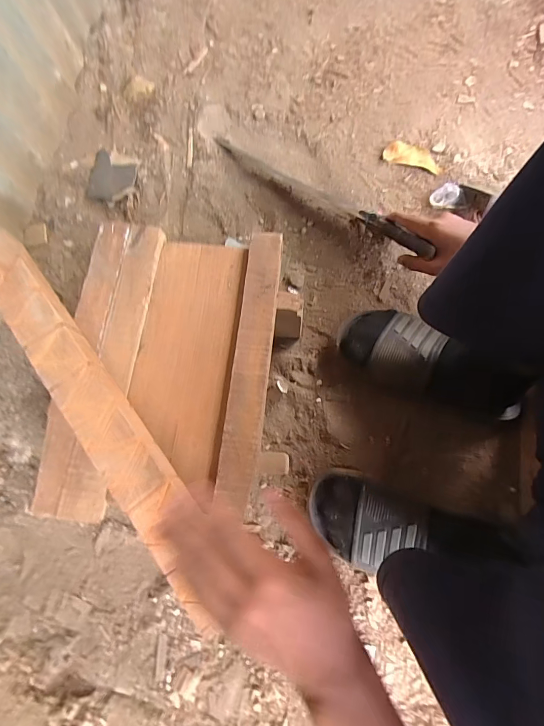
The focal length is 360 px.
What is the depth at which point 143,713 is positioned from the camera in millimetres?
433

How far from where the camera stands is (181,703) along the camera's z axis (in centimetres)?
43.0

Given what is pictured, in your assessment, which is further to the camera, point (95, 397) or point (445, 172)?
point (445, 172)

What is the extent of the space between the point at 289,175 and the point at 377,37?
374mm

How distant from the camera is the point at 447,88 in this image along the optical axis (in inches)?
26.72

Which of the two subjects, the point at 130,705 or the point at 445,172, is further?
the point at 445,172

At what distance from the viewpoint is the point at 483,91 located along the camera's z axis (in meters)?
0.678

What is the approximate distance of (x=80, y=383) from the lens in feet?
1.226

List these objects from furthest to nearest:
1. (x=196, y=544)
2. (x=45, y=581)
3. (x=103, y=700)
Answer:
(x=45, y=581) > (x=103, y=700) > (x=196, y=544)

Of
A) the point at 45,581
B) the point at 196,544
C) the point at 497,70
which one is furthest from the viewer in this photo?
the point at 497,70

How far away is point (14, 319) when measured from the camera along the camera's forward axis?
393mm

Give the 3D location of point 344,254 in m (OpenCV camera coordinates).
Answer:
(0.120, -0.179, 0.595)

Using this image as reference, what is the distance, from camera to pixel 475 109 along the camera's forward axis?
0.666 metres

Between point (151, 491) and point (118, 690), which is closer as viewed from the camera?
point (151, 491)

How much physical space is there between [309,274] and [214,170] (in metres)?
0.274

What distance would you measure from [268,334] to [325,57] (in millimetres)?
651

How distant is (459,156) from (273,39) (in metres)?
0.443

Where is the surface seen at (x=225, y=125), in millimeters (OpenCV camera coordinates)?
(-87, -443, 674)

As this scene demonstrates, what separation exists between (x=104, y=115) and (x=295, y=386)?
61.5 cm

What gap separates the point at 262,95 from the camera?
69.2 centimetres

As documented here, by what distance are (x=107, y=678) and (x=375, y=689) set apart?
0.391 m

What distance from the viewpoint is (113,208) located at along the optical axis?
0.627 metres

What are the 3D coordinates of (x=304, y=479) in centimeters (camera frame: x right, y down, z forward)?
(4.5, 16.0, 49.6)
